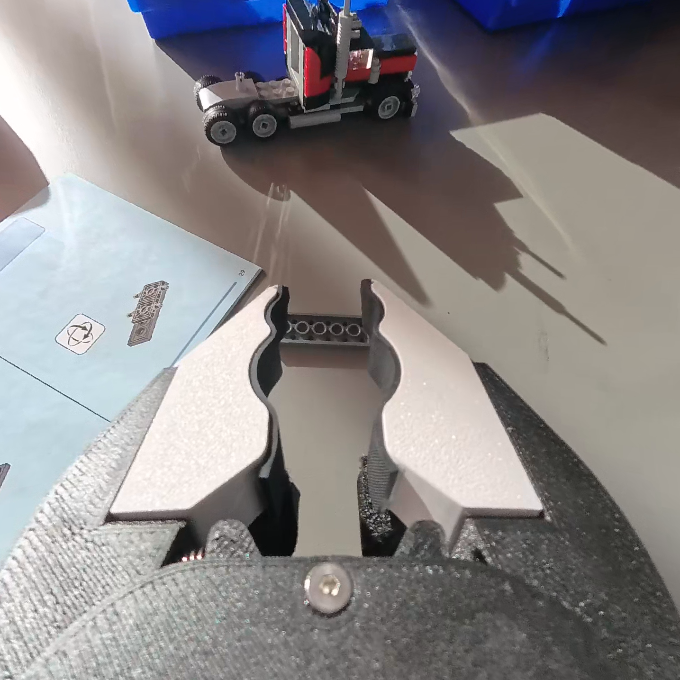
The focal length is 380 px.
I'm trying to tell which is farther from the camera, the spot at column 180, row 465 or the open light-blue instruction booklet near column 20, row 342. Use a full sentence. Comparing how far the spot at column 180, row 465 and the open light-blue instruction booklet near column 20, row 342 are from the camera, the farther is the open light-blue instruction booklet near column 20, row 342.
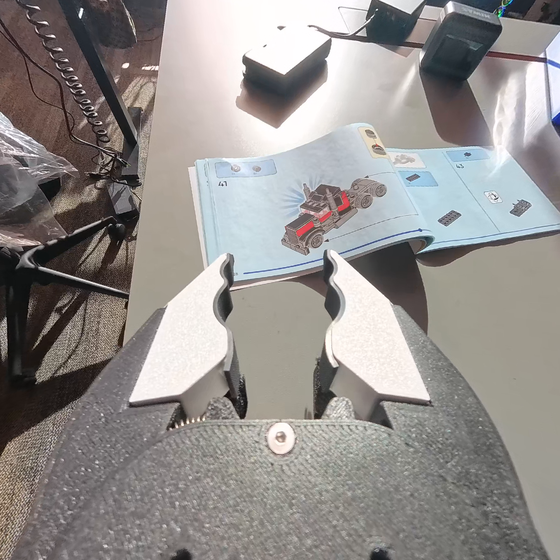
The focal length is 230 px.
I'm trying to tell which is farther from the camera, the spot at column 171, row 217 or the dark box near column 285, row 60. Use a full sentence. Comparing how far the spot at column 171, row 217 and the dark box near column 285, row 60 are from the camera, the farther is the dark box near column 285, row 60.
